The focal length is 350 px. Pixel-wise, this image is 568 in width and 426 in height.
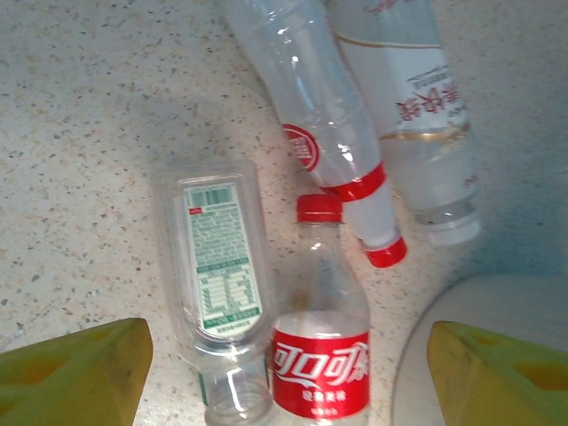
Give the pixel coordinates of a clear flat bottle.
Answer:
(222, 275)

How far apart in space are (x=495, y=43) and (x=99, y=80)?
0.351 metres

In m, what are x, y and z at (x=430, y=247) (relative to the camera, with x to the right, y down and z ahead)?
(0.126, 0.030, 0.296)

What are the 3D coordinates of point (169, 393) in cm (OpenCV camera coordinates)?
(-7.3, 11.4, 21.7)

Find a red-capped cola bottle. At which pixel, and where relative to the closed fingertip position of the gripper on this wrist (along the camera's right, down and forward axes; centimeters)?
(321,355), offset (2.0, 4.5, 9.8)

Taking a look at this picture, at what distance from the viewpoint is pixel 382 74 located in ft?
0.729

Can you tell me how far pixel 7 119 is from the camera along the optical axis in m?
0.191

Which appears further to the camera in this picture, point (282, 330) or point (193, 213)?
point (282, 330)

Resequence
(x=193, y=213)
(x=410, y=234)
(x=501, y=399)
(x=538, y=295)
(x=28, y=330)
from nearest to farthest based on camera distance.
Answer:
1. (x=501, y=399)
2. (x=193, y=213)
3. (x=28, y=330)
4. (x=538, y=295)
5. (x=410, y=234)

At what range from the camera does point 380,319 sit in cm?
27.5

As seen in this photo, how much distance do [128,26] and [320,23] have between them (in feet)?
0.395

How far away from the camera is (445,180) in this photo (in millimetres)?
231

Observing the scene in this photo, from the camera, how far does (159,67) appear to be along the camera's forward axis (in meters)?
0.221

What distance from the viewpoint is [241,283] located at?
0.578 ft

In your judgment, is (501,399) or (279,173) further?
(279,173)

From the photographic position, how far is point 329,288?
21.4 centimetres

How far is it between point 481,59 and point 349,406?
1.061ft

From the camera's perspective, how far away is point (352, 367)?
19.4 cm

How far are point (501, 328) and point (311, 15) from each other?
0.227 meters
